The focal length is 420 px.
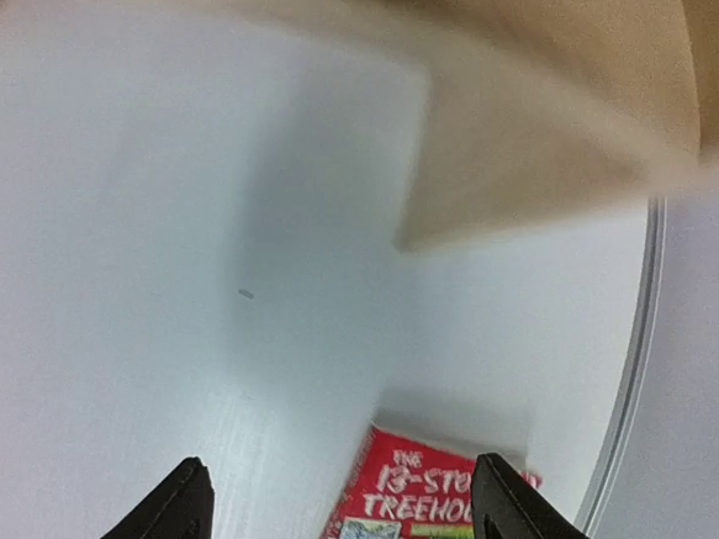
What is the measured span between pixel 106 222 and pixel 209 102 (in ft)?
0.319

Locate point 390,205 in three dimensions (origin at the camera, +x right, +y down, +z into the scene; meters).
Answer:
(0.019, -0.039, 0.258)

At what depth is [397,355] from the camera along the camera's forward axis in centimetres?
25.8

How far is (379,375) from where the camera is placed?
0.255 m

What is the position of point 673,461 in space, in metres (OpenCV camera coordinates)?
(0.262, 0.159, 0.260)

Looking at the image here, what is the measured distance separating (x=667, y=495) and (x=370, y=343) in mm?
291

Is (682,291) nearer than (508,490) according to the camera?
No

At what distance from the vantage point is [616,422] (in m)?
0.301

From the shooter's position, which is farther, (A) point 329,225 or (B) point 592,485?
(B) point 592,485

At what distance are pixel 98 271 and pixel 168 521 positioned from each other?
204 millimetres

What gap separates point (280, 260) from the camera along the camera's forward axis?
24.5cm

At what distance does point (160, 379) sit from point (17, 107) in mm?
213

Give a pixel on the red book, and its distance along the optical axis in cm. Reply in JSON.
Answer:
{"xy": [433, 512], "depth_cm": 24.3}

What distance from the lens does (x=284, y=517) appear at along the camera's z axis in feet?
0.795

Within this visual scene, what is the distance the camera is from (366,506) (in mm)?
238

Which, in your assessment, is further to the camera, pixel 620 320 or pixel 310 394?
pixel 620 320

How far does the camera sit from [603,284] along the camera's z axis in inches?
11.43

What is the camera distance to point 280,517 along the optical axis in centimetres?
24.2
